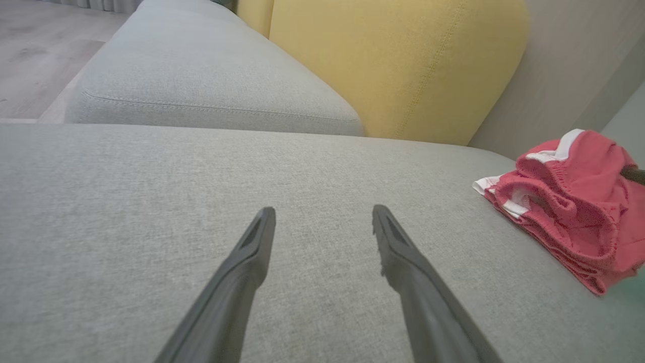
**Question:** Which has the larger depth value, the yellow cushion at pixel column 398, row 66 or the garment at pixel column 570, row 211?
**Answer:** The yellow cushion.

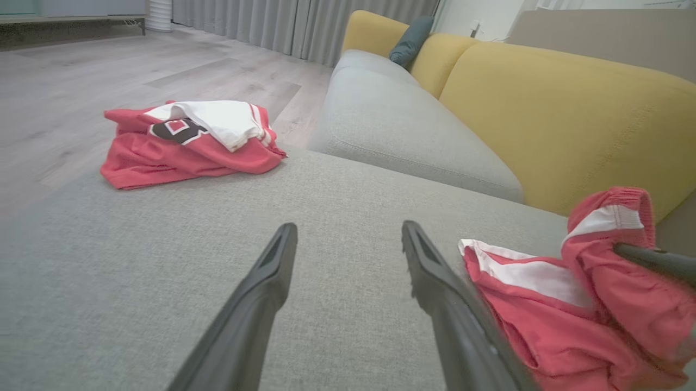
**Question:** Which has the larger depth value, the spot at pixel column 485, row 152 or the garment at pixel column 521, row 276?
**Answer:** The spot at pixel column 485, row 152.

